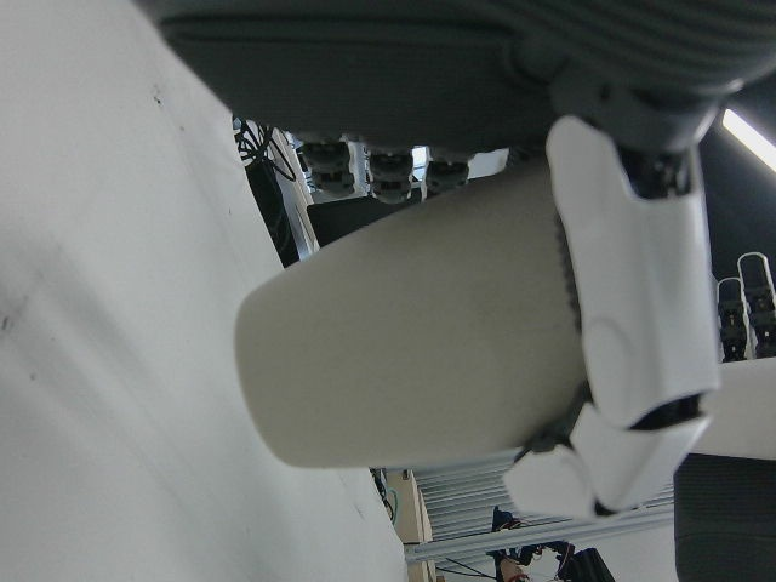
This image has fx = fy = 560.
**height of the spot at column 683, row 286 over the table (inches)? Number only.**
9.1

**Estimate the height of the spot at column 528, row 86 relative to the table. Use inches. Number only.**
8.5

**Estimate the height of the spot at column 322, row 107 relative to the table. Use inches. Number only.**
7.4

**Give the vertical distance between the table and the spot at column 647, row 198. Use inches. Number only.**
8.9

